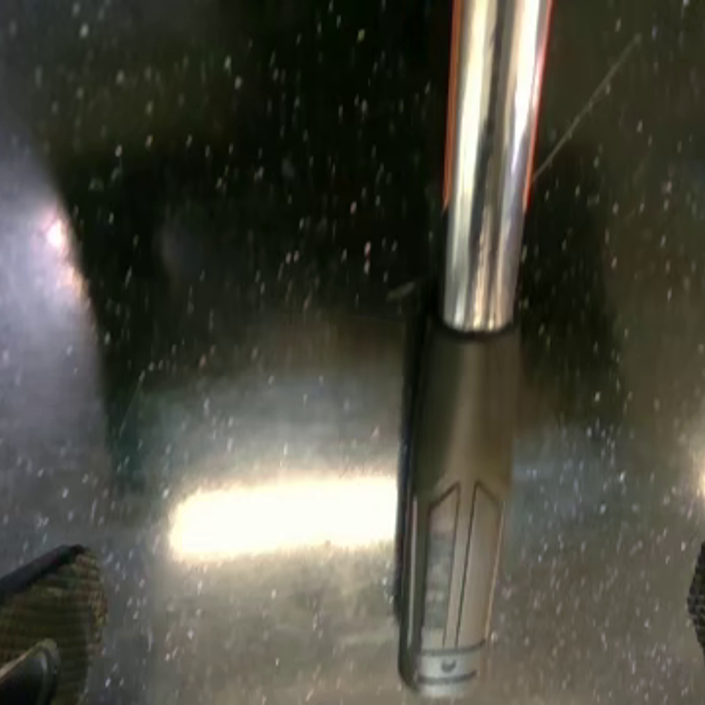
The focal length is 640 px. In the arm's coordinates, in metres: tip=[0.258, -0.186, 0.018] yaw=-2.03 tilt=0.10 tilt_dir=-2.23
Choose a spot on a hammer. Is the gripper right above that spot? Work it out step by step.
Hammer: pixel (457, 488)
Spot straight below the gripper: (390, 463)
Error right in the image: about 0.011 m
Error up in the image: about 0.000 m
Image right, in the arm's axes = (cos(yaw), sin(yaw)) = (cos(-2.03), sin(-2.03)) = (-0.443, -0.896)
Image up, in the arm's axes = (-sin(yaw), cos(yaw)) = (0.896, -0.443)
Move = error right * image right + error up * image up = 0.011 * (-0.443, -0.896) + 0.000 * (0.896, -0.443) = (-0.005, -0.010) m
Target = tip + move = (0.258, -0.186) + (-0.005, -0.010) = (0.253, -0.196) m
Distance to move = sqrt((-0.005)^2 + (-0.010)^2) = 0.011 m
Lined up (within 0.02 m)? 0.011 < 0.02, so yes
